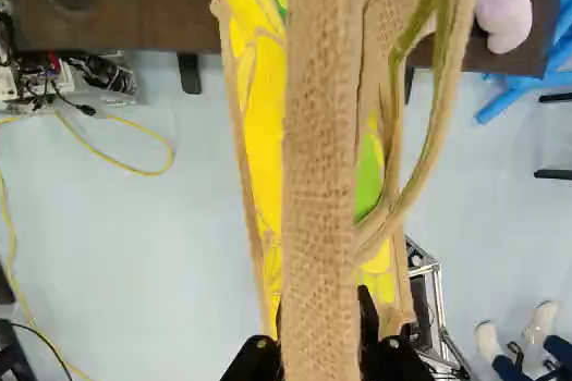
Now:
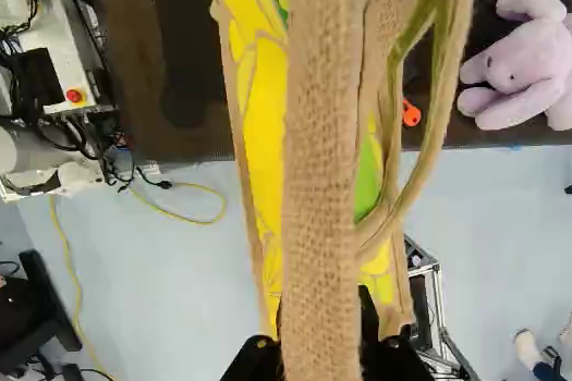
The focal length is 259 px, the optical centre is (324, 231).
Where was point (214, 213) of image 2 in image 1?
[159, 164]
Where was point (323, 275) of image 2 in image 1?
moved
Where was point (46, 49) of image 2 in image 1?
out of view
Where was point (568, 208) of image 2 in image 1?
[537, 193]
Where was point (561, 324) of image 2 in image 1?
[525, 319]
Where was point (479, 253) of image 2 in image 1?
[443, 233]
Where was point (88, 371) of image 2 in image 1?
[21, 328]
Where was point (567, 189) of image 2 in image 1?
[536, 173]
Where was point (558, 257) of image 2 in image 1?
[525, 246]
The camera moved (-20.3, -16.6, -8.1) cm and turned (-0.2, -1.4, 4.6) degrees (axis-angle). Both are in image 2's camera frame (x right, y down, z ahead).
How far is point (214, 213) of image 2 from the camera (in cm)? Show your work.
In image 1: (159, 164)
Lens distortion: small
Without the rotation = (159, 164) rotated by (0.2, 1.4, -4.6) degrees = (163, 177)
Disparity in x = 163 - 214 = -51 px
Pixels from centre = 163 - 324 = -161 px
Depth = (focal length * move right - pixels from centre * move ahead) / disparity = (259 * (-20.3) - (-161) * (-8.1)) / (-51) = (-5257.7 - 1304.1) / (-51) = -6561.8 / (-51) = 128.7 cm
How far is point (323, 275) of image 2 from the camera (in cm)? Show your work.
In image 1: it moved, so can't triangulate
Estimated depth: about 8.8 cm
